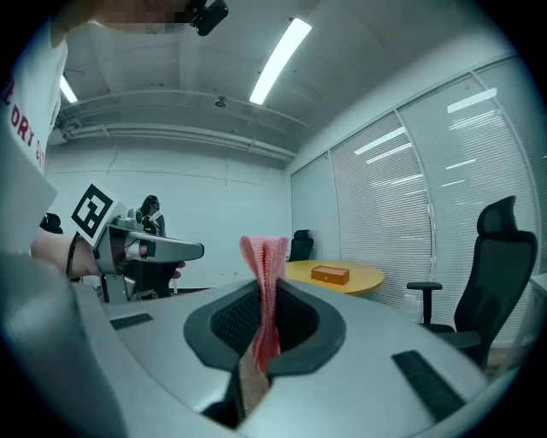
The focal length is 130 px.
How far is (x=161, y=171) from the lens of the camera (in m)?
2.019

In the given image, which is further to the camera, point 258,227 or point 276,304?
point 258,227

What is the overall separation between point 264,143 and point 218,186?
126.4cm

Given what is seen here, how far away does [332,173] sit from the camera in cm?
188.5

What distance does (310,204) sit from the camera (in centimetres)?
231.1

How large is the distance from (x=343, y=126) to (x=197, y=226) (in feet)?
9.929

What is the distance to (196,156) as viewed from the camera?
7.679ft

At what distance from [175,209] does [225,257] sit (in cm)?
131.3

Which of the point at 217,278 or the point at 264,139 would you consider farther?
the point at 264,139

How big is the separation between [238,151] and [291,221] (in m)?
2.008

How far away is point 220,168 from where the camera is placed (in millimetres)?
2531

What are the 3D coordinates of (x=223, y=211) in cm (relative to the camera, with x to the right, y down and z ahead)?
(-95.1, -9.5, 243.9)

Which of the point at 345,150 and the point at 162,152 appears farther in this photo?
the point at 162,152

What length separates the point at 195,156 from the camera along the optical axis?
2.337m

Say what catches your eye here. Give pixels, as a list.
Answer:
- cloth [263,254]

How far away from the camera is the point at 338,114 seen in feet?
5.490

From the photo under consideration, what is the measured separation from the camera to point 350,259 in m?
1.504

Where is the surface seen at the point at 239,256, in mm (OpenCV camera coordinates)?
(-635, 777, 2436)
